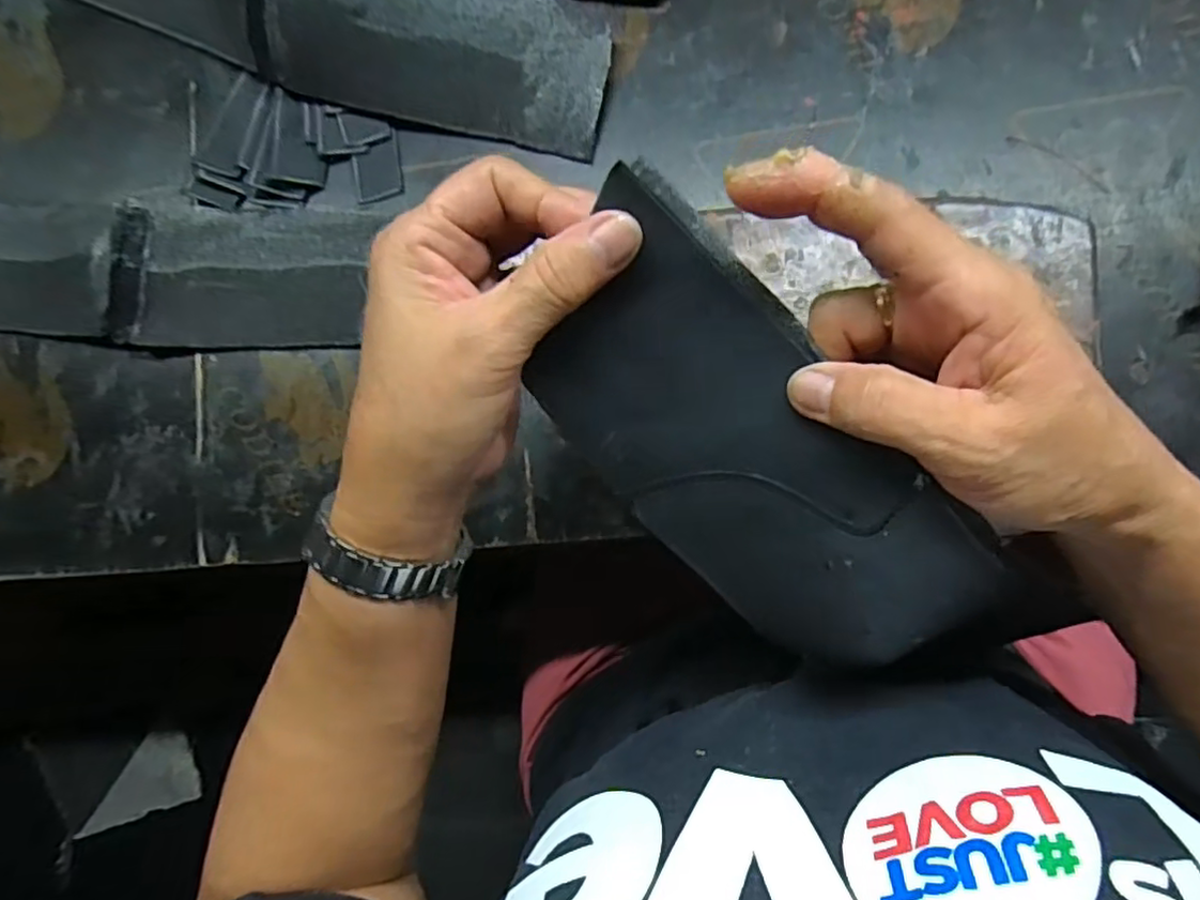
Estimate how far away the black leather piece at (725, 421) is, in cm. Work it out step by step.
Edges: (601, 188), (996, 622)
Physical size: about 20.1 cm
Apparent size = sqrt((996 - 601)^2 + (622 - 188)^2) = 587 px
Focal length: about 670 px
Distance from the camera = focal length * physical size / apparent size = 670 * 20.1 / 587 = 22.9 cm
